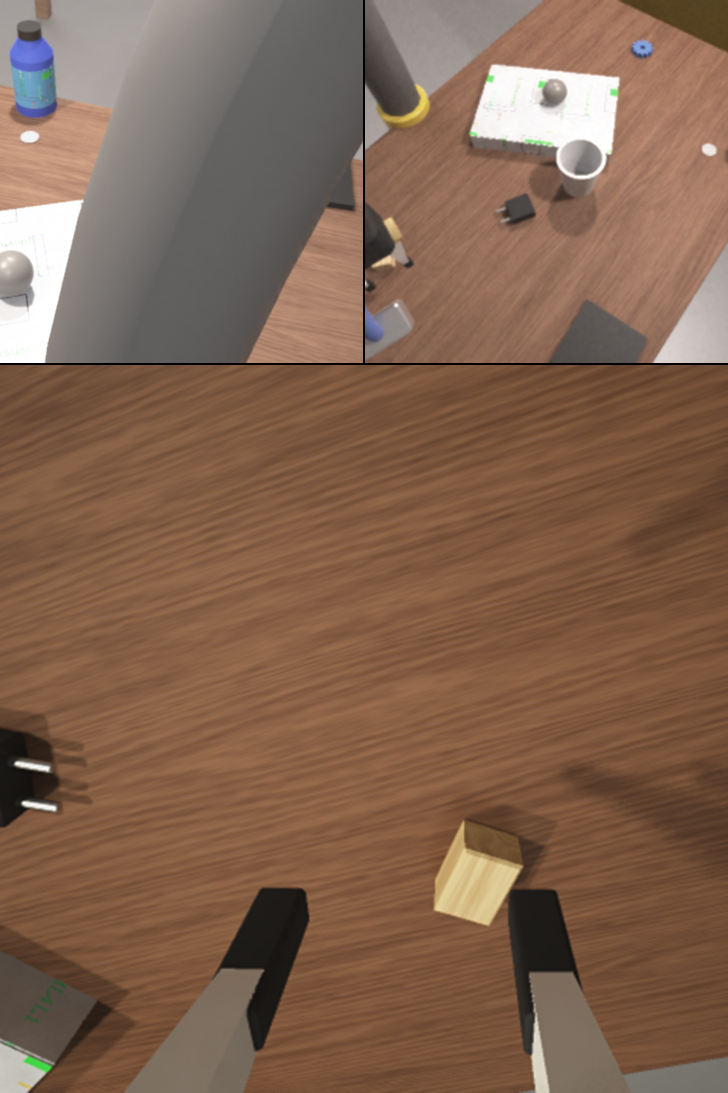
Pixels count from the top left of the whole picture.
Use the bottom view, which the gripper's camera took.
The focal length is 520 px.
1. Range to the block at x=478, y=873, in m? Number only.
0.205
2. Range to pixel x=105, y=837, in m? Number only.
0.253
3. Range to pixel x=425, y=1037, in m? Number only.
0.287
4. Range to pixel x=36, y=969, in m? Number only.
0.300
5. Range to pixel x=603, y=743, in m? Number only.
0.195
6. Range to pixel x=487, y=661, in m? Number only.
0.189
